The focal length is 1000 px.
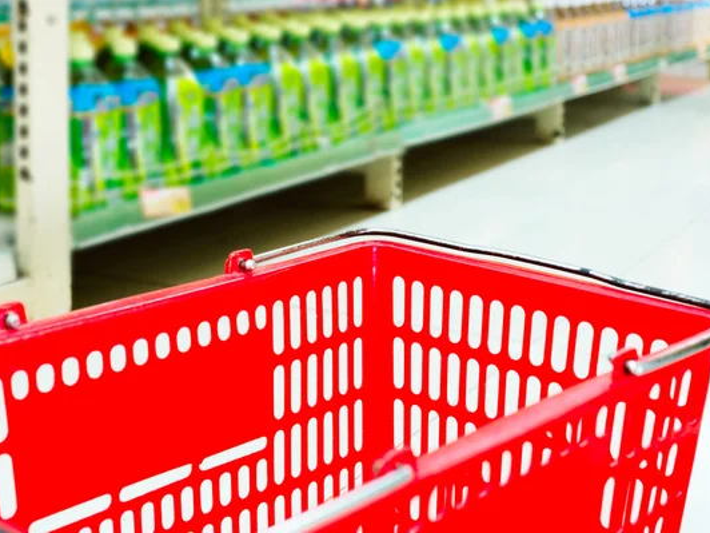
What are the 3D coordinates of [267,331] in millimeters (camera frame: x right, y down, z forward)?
(-100, 74, 1140)

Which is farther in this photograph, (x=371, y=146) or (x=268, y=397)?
(x=371, y=146)

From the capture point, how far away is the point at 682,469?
92 cm

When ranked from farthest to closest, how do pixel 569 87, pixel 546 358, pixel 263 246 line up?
pixel 569 87, pixel 263 246, pixel 546 358

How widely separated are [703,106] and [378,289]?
5.02m

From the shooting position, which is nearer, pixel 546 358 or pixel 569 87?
pixel 546 358

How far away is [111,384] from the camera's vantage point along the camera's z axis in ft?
3.30

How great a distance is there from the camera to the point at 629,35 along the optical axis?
16.8 ft

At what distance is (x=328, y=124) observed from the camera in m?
2.90

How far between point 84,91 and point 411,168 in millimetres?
2100

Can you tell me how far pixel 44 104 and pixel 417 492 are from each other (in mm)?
1410

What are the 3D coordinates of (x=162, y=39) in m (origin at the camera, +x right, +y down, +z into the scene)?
(-0.45, -0.53, 2.33)

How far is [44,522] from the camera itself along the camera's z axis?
149 cm

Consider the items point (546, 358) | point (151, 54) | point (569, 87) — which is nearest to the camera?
point (546, 358)

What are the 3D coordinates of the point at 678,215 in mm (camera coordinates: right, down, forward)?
(1049, -164, 3228)

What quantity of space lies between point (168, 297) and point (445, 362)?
34 cm

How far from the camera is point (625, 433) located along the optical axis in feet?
2.78

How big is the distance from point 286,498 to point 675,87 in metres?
6.10

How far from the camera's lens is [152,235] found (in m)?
3.02

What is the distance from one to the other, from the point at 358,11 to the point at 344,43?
21 centimetres

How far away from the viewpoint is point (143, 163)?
225cm

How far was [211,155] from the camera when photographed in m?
2.45

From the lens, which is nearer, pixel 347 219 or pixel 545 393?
pixel 545 393
